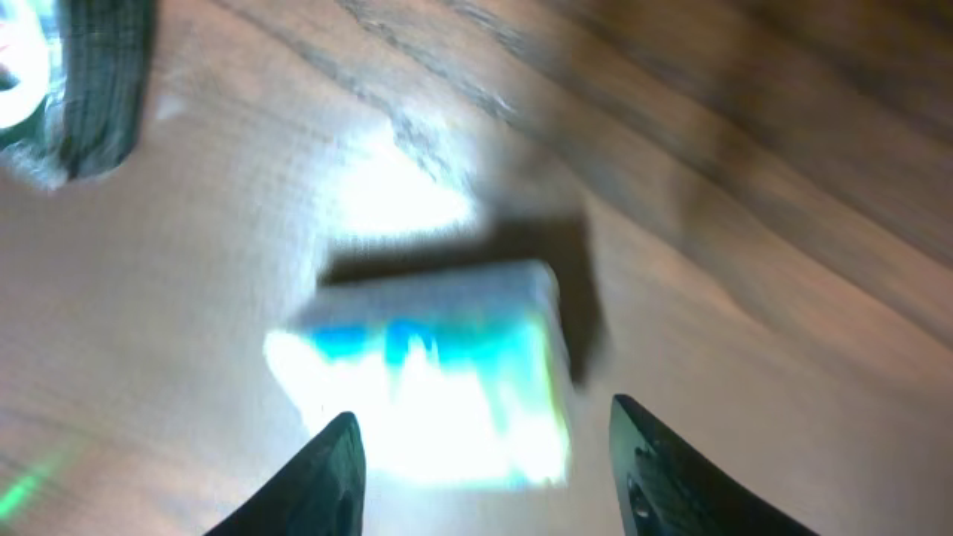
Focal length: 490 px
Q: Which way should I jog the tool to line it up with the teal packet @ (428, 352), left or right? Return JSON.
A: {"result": "left"}
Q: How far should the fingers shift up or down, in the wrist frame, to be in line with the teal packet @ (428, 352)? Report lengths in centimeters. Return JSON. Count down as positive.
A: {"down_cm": -0.5}
